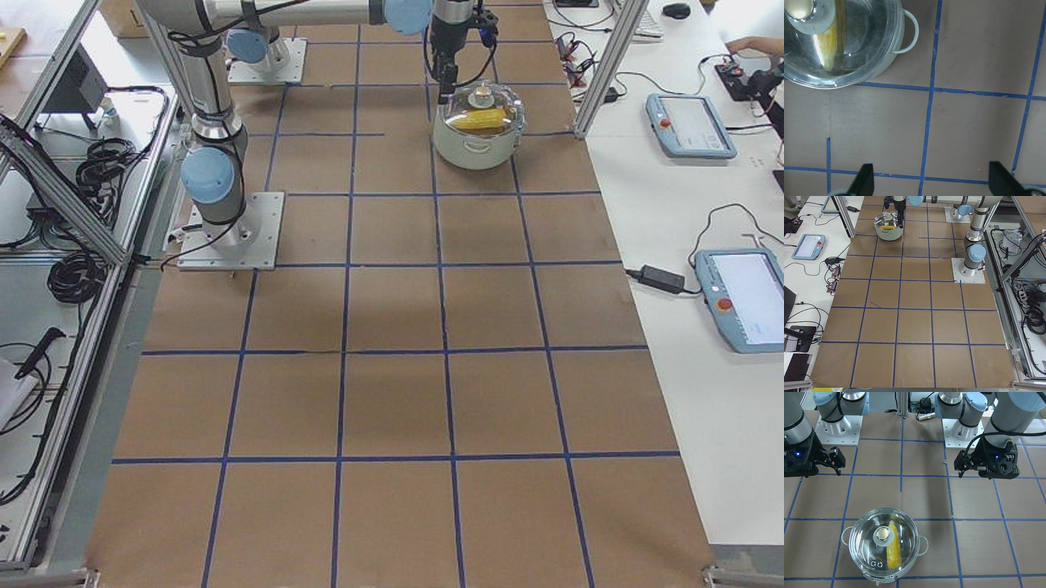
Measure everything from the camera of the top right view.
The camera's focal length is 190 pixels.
The distance of the lid near (861, 45) from the side handle near (909, 32) is about 11.3 centimetres.
Looking through the camera, the side handle near (909, 32) is about 42.6 centimetres away.
The actual distance between the surface at (1011, 150) and the surface at (1029, 160) is close to 5.6 centimetres.
Relative to the camera, the surface at (826, 99) sits at a depth of 45.8 centimetres.
The z-distance from the camera to the surface at (1011, 150) is 48.3 centimetres.
Measured from the camera, the lid near (861, 45) is 37.9 centimetres away.
The estimated depth of the surface at (836, 167) from the camera is 49.4 centimetres.
